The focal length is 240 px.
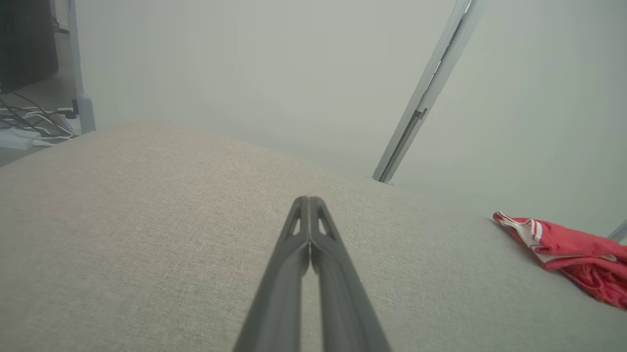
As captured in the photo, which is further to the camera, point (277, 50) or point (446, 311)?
point (277, 50)

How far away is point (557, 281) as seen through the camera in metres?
0.348

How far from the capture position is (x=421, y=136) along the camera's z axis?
741mm

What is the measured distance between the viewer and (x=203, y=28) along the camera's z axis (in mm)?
605

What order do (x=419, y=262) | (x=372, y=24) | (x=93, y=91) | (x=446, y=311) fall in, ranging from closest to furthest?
(x=446, y=311), (x=419, y=262), (x=372, y=24), (x=93, y=91)

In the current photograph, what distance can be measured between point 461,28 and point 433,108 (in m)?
0.210

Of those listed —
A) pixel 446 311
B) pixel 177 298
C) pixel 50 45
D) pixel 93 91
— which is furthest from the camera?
pixel 50 45

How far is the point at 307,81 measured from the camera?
669 mm

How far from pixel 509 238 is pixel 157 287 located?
537 mm

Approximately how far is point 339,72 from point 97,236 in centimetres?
61.4

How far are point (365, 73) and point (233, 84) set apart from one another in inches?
14.51

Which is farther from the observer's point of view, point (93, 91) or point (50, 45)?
point (50, 45)

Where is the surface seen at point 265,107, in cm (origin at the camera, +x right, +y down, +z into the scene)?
(-14.1, -18.3, 70.8)

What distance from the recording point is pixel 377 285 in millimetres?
240

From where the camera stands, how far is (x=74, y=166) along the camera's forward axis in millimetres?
268

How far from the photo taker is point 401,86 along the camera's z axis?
0.670 meters

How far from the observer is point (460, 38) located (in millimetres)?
609

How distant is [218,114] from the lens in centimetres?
72.1

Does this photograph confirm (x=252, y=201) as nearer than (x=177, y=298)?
No

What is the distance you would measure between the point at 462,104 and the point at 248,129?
63.7 centimetres

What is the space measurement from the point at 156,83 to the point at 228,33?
10.36 inches

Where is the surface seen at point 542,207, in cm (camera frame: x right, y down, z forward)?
(83.0, 13.4, 84.8)

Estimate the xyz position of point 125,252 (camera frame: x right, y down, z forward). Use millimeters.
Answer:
(-157, 68, 196)
